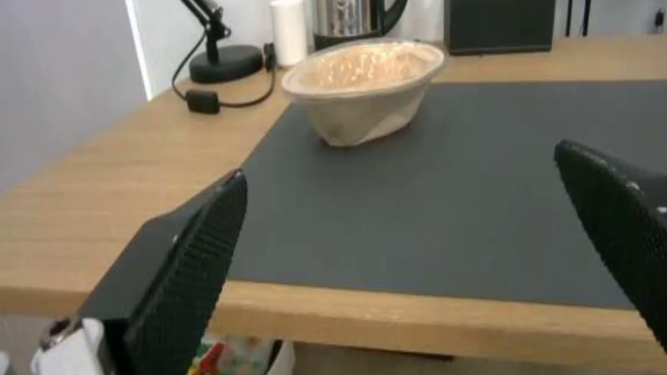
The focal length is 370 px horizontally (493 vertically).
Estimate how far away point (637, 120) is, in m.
0.44
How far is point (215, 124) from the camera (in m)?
0.52
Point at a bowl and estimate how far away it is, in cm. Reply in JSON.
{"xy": [379, 101], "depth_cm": 39.4}
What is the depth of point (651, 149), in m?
0.39
